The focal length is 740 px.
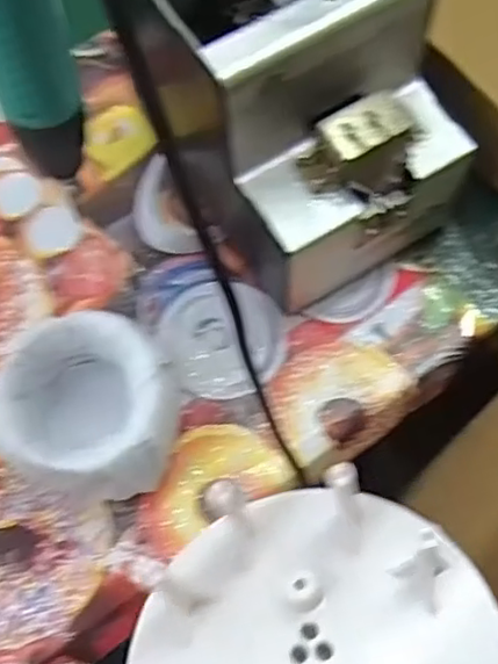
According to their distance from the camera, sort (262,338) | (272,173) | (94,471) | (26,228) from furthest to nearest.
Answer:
(26,228)
(262,338)
(272,173)
(94,471)

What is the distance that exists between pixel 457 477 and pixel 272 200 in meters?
0.288

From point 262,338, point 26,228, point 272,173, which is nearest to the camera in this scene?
point 272,173

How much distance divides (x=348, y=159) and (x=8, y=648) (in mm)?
310

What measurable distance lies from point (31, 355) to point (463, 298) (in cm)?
25.5

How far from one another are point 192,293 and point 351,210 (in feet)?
0.402

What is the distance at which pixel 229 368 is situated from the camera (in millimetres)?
448

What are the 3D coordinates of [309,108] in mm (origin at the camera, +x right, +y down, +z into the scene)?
(34, -122, 424)

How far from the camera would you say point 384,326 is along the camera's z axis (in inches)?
17.76

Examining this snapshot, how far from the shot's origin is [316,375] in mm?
438

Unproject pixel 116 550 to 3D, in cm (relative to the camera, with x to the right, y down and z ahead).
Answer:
(-7.3, 12.2, 40.3)

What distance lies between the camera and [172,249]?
1.584ft

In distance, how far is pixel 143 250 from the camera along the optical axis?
1.583ft

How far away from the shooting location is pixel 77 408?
0.423m

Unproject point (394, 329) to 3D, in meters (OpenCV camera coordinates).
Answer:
(0.089, -0.001, 0.450)

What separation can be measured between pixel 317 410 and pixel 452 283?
0.386ft

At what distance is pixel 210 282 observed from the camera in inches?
18.56

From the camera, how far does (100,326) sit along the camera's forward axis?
0.393 meters

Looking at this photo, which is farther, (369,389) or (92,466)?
(369,389)

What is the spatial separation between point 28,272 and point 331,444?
0.221 metres

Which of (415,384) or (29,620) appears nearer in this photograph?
(29,620)

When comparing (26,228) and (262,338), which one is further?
(26,228)

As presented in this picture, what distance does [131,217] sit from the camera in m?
0.494
